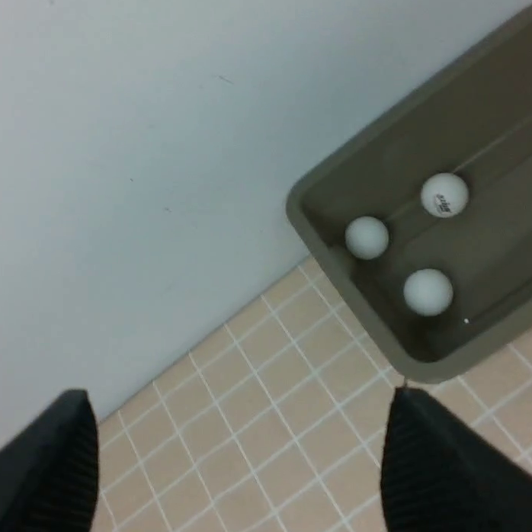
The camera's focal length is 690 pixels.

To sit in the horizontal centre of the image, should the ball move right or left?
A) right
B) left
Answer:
B
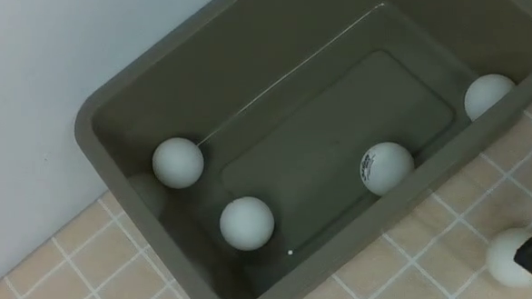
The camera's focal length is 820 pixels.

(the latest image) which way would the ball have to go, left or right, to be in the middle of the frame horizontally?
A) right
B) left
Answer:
A
